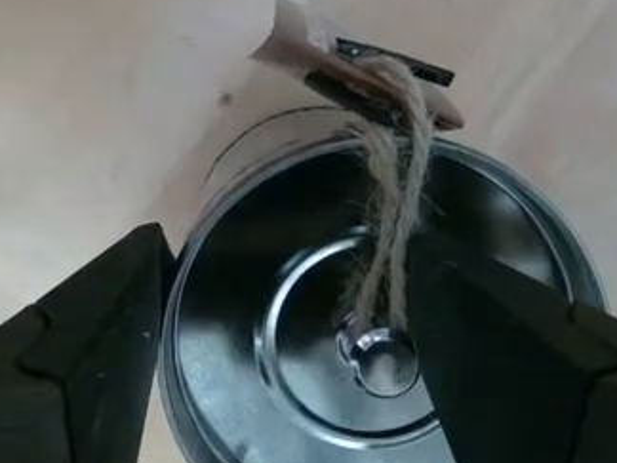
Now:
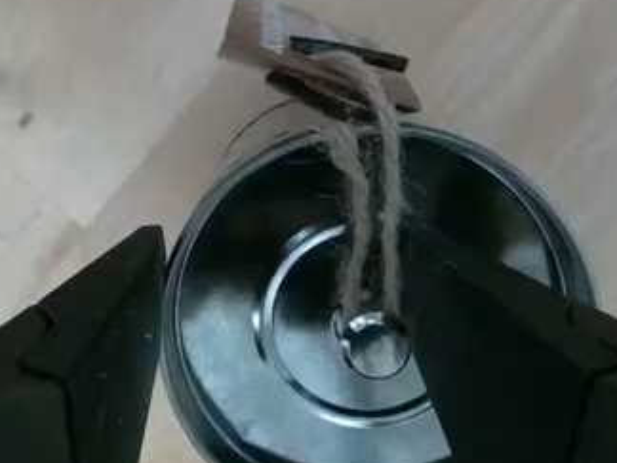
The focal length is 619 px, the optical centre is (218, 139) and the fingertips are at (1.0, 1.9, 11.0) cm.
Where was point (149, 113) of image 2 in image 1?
[112, 206]
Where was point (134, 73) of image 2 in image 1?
[96, 167]
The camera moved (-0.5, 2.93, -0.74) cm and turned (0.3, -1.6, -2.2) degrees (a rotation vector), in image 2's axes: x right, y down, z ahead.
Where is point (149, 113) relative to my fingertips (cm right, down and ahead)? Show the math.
Same point in image 1: (112, 206)
Lens distortion: small
With the camera's turn undone = (112, 206) rotated by (-0.3, 1.6, 2.2) degrees = (127, 205)
Parallax in y = 205 - 113 = 92 px
Pixels from centre = 205 - 139 = 66 px
Depth = (focal length · move down - pixels from centre · move ahead) / parallax = (619 · 2.93 - 66 · (-0.74)) / 92 = (1813.67 - (-48.84)) / 92 = 1862.51 / 92 = 20.2 cm
Right of the camera = (x - centre x) · depth / focal length = (149 - 218) · 20.2 / 619 = -2.3 cm
Down from the camera = (y - centre y) · depth / focal length = (113 - 139) · 20.2 / 619 = -0.8 cm
Offset = (right, down, depth) - fingertips = (-2.3, -0.8, 20.2) - (1.0, 1.9, 11.0) = (-3.3, -2.7, 9.2) cm
Would closing now pinch that exact spot? no
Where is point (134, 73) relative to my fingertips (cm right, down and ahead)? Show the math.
Same point in image 1: (96, 167)
Lens distortion: small
With the camera's turn undone = (96, 167) rotated by (-0.3, 1.6, 2.2) degrees = (113, 166)
Parallax in y = 166 - 73 = 93 px
Pixels from centre = 166 - 139 = 27 px
Depth = (focal length · move down - pixels from centre · move ahead) / parallax = (619 · 2.93 - 27 · (-0.74)) / 93 = (1813.67 - (-19.98)) / 93 = 1833.65 / 93 = 19.7 cm
Right of the camera = (x - centre x) · depth / focal length = (134 - 218) · 19.7 / 619 = -2.7 cm
Down from the camera = (y - centre y) · depth / focal length = (73 - 139) · 19.7 / 619 = -2.1 cm
Offset = (right, down, depth) - fingertips = (-2.7, -2.1, 19.7) - (1.0, 1.9, 11.0) = (-3.7, -4.0, 8.7) cm
Would closing now pinch that exact spot? no
